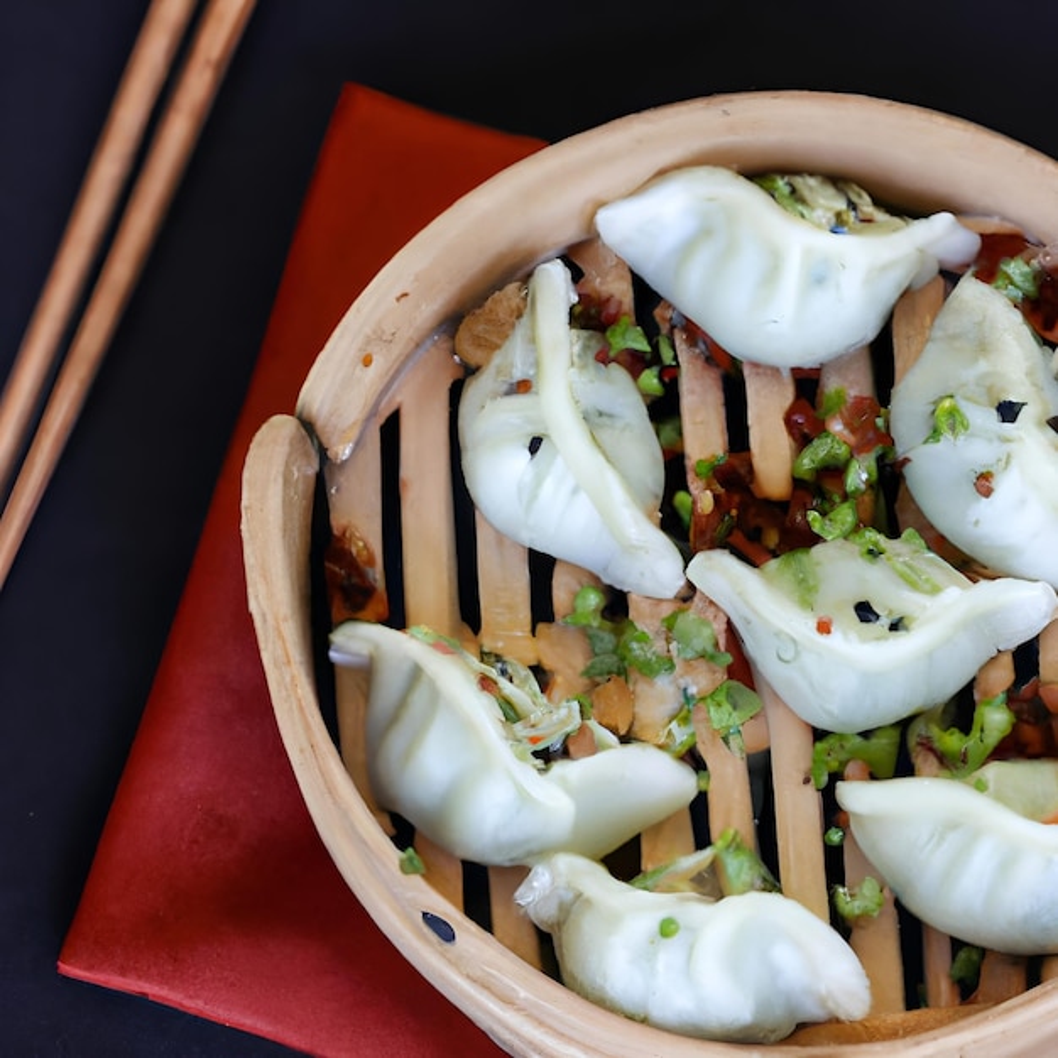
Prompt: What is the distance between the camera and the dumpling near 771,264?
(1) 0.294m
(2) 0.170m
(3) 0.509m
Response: 3

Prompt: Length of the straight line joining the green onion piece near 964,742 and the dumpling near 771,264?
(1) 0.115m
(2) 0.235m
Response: 1

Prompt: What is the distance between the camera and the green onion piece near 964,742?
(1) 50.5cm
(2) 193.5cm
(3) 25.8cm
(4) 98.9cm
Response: 1

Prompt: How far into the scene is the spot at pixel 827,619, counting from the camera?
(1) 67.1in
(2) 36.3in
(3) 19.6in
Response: 3

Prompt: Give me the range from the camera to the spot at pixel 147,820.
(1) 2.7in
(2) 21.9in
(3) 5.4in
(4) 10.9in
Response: 2

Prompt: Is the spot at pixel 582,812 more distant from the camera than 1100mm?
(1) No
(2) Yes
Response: 1

